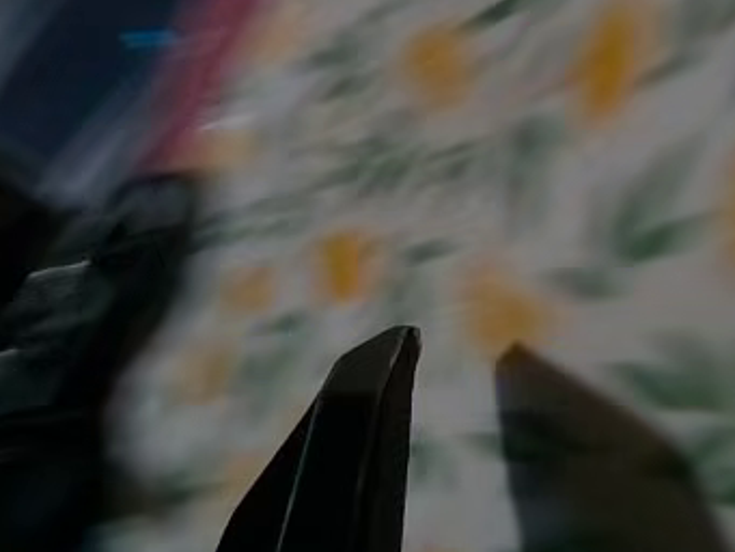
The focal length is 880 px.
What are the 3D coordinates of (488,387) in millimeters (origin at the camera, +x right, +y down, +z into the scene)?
(17, 15, 122)

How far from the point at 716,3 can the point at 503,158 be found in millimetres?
42

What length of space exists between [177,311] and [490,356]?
11.2cm

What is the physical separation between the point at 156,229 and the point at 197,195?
0.052 feet

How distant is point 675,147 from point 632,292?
0.058 ft

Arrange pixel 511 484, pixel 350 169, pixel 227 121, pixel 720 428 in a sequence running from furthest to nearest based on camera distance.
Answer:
pixel 227 121, pixel 350 169, pixel 511 484, pixel 720 428

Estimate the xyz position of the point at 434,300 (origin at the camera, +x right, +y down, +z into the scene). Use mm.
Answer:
(11, 4, 138)

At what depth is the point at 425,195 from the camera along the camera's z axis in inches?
5.79

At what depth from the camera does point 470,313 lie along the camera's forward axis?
129 millimetres

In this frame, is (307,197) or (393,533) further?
(307,197)

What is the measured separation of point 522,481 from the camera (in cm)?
11.2

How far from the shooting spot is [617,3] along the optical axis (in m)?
0.112

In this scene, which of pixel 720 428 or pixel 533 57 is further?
pixel 533 57

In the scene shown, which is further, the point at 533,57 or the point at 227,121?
the point at 227,121

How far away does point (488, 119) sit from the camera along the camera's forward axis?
136 mm

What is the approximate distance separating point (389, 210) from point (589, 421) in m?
0.065

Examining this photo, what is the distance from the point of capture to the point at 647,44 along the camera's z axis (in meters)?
0.105

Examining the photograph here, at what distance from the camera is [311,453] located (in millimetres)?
86

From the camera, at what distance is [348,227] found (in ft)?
0.550

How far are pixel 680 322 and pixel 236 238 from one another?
12.8 cm

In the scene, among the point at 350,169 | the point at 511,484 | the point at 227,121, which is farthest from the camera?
the point at 227,121

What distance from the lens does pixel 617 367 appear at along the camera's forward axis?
3.93 inches

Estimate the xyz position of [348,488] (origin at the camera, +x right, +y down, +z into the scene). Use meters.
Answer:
(-0.002, 0.019, 0.082)
